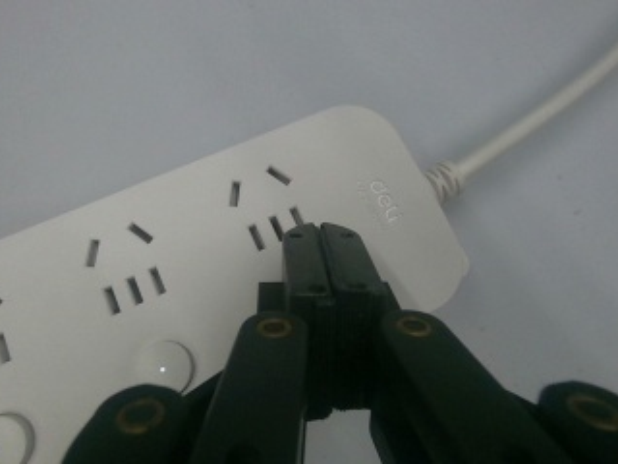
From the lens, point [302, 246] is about 9.0 cm away.
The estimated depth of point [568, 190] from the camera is 16.6 cm.
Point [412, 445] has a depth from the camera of 6.3 cm.
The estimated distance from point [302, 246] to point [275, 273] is 2.4 cm.
